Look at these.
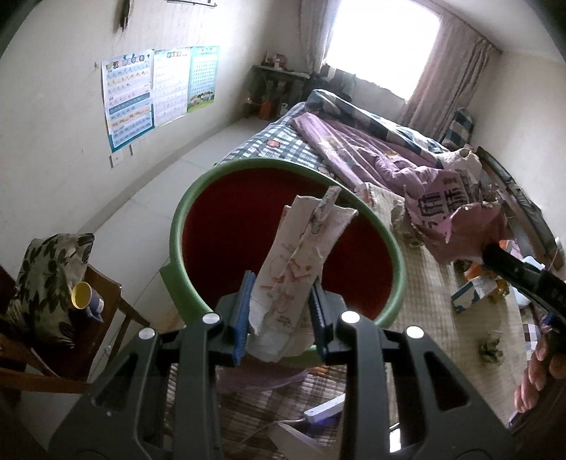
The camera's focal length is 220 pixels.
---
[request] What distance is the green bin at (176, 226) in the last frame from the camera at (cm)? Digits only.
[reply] 17
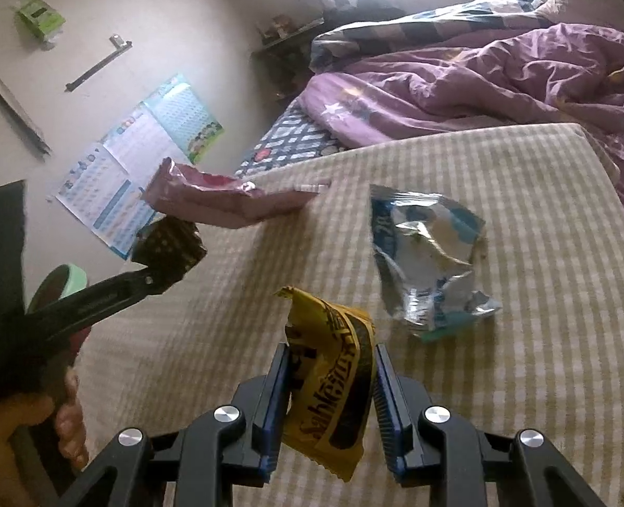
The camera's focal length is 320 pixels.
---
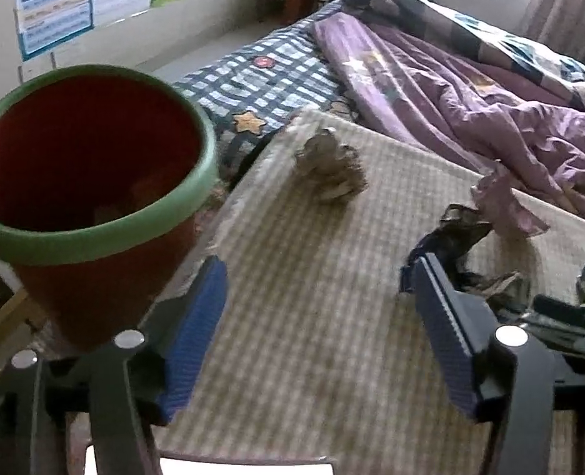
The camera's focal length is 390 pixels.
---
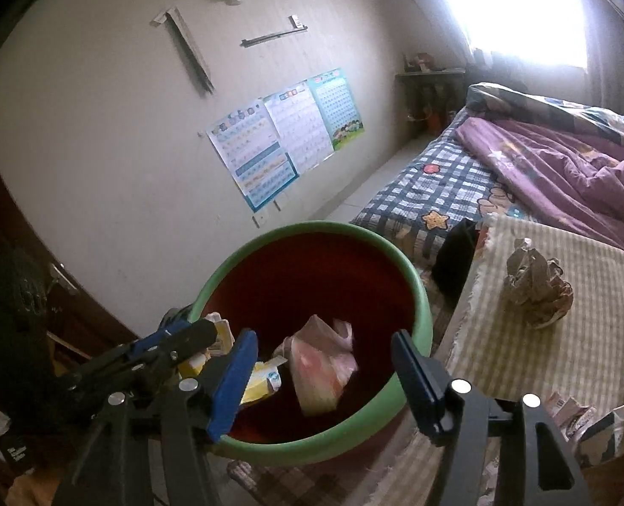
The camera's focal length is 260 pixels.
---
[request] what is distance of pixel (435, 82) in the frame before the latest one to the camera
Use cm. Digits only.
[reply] 119
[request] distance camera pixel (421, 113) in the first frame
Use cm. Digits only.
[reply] 209
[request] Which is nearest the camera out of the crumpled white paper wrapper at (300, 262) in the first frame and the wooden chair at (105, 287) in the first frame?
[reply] crumpled white paper wrapper
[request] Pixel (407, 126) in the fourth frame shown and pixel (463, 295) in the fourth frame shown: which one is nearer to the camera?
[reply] pixel (463, 295) in the fourth frame shown
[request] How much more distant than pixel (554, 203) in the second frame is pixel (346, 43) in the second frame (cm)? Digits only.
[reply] 120
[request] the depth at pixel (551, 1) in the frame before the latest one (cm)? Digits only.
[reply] 183
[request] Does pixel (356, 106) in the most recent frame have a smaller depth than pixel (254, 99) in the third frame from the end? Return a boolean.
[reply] true
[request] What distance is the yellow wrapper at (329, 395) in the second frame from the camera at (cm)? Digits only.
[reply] 10
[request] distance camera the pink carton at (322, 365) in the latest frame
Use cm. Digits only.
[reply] 20
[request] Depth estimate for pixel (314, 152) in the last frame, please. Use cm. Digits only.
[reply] 168
